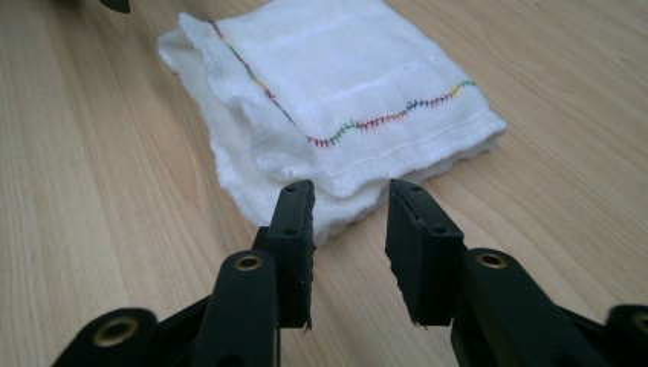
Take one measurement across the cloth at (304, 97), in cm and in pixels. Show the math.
True size ~ 12.8 cm
Opposite edges: (214, 149), (420, 33)
Apparent size = sqrt((420 - 214)**2 + (149 - 33)**2) = 236 px
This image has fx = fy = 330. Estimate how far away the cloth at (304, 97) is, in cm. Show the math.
Distance from the camera = focal length * true size / apparent size = 330 * 12.8 / 236 = 17.9 cm
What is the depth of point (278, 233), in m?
0.075
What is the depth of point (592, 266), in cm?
15.0
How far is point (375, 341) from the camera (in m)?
0.130
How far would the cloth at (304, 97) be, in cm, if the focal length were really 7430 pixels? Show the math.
Distance from the camera = focal length * true size / apparent size = 7430 * 12.8 / 236 = 403.0 cm
